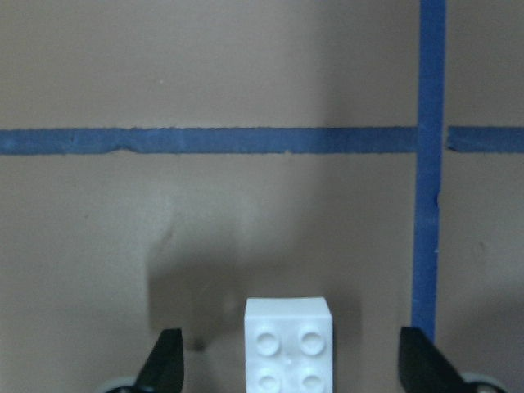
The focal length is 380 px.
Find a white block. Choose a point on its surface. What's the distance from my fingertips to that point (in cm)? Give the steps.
Where the fingertips would meet: pixel (293, 334), depth ≈ 16.0 cm
White block: pixel (288, 332), depth ≈ 14.1 cm
Ahead = object depth − fingertip depth = 14.1 − 16.0 = -1.9 cm
Right of the fingertips ≈ -0.3 cm
Down from the fingertips ≈ -0.8 cm
Total distance = √(ahead² + right² + down²) = √((-1.9)² + (-0.3)² + (-0.8)²) = 2.1 cm
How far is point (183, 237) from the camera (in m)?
0.157
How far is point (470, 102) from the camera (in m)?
0.150
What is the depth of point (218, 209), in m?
0.155
